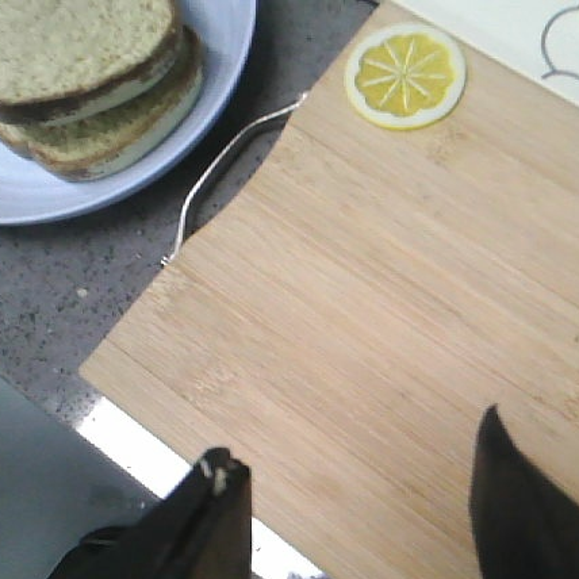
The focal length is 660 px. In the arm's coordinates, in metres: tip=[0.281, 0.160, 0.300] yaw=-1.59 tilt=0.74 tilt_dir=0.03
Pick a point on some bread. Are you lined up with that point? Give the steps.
Bread: pixel (84, 149)
Going straight down, the gripper lands at: (378, 538)
Error right in the image ≈ -0.135 m
Error up in the image ≈ 0.179 m
Image right, in the arm's axes = (cos(yaw), sin(yaw)) = (cos(-1.59), sin(-1.59)) = (-0.019, -1.000)
Image up, in the arm's axes = (-sin(yaw), cos(yaw)) = (1.000, -0.019)
Move = error right × image right + error up × image up = -0.135 × (-0.019, -1.000) + 0.179 × (1.000, -0.019) = (0.182, 0.132) m
Goal = tip + move = (0.281, 0.160) + (0.182, 0.132) = (0.463, 0.292) m
Length of the move = √(0.182² + 0.132²) = 0.225 m
Lined up (within 0.02 m)? 0.225 ≥ 0.02, so no
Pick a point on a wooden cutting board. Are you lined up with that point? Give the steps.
Wooden cutting board: pixel (507, 256)
Going straight down, the gripper lands at: (378, 538)
Error right in the image ≈ 0.063 m
Error up in the image ≈ 0.120 m
Image right, in the arm's axes = (cos(yaw), sin(yaw)) = (cos(-1.59), sin(-1.59)) = (-0.019, -1.000)
Image up, in the arm's axes = (-sin(yaw), cos(yaw)) = (1.000, -0.019)
Move = error right × image right + error up × image up = 0.063 × (-0.019, -1.000) + 0.120 × (1.000, -0.019) = (0.119, -0.065) m
Goal = tip + move = (0.281, 0.160) + (0.119, -0.065) = (0.400, 0.095) m
Length of the move = √(0.119² + (-0.065)²) = 0.136 m
Lined up (within 0.02 m)? 0.136 ≥ 0.02, so no
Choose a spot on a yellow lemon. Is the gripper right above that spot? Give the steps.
Yellow lemon: pixel (406, 68)
Going straight down, the gripper lands at: (378, 538)
Error right in the image ≈ 0.021 m
Error up in the image ≈ 0.218 m
Image right, in the arm's axes = (cos(yaw), sin(yaw)) = (cos(-1.59), sin(-1.59)) = (-0.019, -1.000)
Image up, in the arm's axes = (-sin(yaw), cos(yaw)) = (1.000, -0.019)
Move = error right × image right + error up × image up = 0.021 × (-0.019, -1.000) + 0.218 × (1.000, -0.019) = (0.218, -0.025) m
Goal = tip + move = (0.281, 0.160) + (0.218, -0.025) = (0.499, 0.135) m
Length of the move = √(0.218² + (-0.025)²) = 0.219 m
Lined up (within 0.02 m)? 0.219 ≥ 0.02, so no
